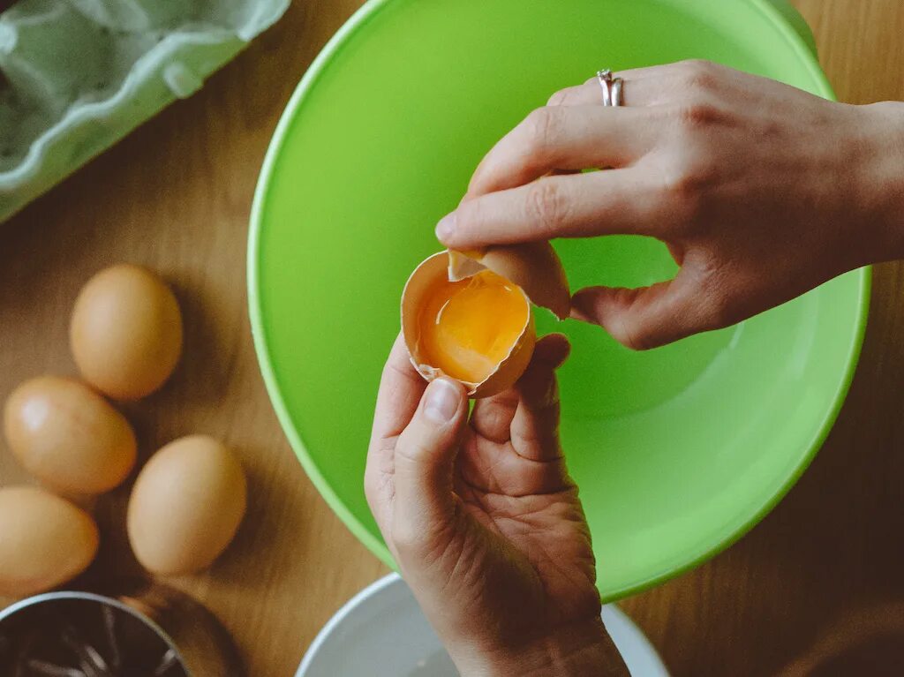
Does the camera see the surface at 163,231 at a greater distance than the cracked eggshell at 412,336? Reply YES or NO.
YES.
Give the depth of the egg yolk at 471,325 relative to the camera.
42 centimetres.
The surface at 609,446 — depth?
49 centimetres.
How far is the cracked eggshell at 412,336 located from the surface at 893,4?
23 centimetres.
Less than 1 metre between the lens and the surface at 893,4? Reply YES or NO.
YES.
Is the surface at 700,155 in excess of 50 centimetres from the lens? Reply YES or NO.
NO.
